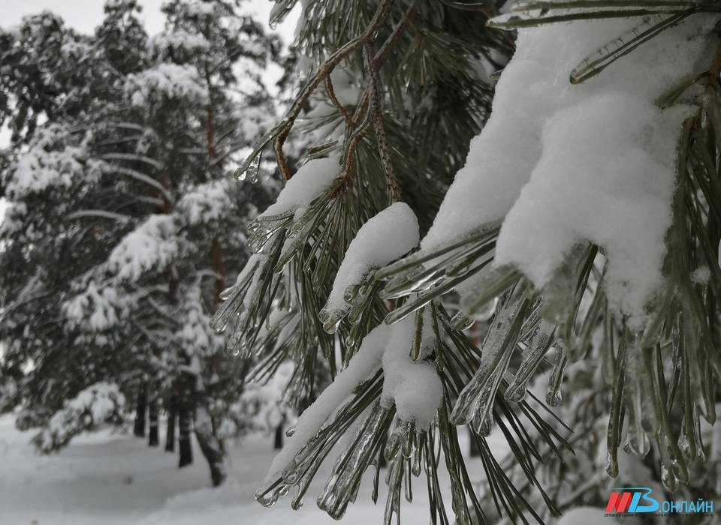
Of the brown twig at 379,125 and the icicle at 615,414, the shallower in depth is the icicle.
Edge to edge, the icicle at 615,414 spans 0.5 cm.
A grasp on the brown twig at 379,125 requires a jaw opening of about 0.6 cm.
